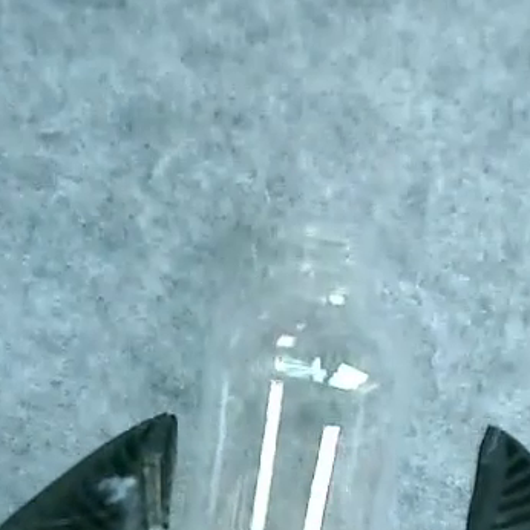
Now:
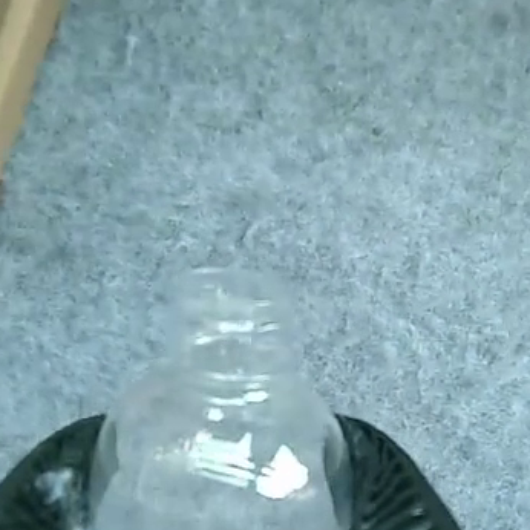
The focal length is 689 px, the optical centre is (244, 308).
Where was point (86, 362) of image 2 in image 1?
out of view
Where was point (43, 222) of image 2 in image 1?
out of view
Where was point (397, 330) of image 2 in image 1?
[399, 298]
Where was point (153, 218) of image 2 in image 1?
[11, 157]
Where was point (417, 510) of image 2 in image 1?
on the gripper
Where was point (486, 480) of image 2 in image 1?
out of view
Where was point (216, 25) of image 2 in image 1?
out of view
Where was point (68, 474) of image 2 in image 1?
on the gripper
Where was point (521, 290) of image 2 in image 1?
out of view
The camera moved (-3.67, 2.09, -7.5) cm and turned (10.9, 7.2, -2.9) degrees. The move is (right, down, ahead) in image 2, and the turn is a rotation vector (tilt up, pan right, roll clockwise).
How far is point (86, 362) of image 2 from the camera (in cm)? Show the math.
In image 1: out of view, so can't triangulate
Depth: about 21.7 cm
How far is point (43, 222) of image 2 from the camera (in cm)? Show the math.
In image 1: out of view, so can't triangulate
Depth: about 21.0 cm
